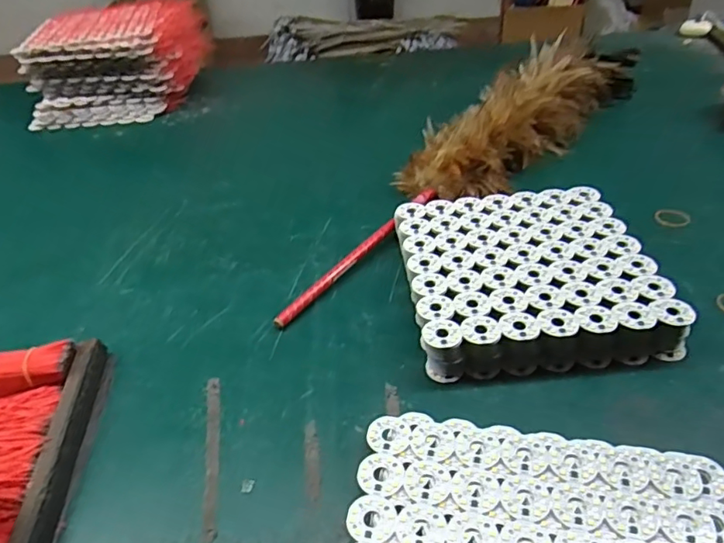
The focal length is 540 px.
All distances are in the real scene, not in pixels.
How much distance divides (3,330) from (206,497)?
1.003 ft

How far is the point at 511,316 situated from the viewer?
0.440 metres

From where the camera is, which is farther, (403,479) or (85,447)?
(85,447)

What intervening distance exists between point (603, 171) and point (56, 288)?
0.908 m

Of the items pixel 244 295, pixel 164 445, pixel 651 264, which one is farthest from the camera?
pixel 244 295

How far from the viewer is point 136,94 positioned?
3.034 feet

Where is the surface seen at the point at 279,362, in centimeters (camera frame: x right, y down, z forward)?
(-7.2, 7.9, 47.3)

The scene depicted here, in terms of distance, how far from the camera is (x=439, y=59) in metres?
1.094

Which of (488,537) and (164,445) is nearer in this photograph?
(488,537)

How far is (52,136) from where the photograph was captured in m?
0.921

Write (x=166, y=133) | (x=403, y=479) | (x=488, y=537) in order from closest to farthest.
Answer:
(x=488, y=537) → (x=403, y=479) → (x=166, y=133)

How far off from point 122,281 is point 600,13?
2.491 metres

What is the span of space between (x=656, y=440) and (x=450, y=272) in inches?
8.02

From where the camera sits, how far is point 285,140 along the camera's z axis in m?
0.831

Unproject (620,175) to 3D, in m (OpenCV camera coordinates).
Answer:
(0.460, -0.170, 0.966)

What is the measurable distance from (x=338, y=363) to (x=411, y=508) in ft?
0.501

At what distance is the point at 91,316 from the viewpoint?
0.539 m

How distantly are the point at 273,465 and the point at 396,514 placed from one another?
0.335 feet

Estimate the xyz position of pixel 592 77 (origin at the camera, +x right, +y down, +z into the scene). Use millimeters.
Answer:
(330, -277, 776)

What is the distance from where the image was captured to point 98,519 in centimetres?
37.0

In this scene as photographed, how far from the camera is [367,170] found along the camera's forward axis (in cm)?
74.2

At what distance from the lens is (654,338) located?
0.446m

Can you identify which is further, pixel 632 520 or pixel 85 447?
pixel 85 447
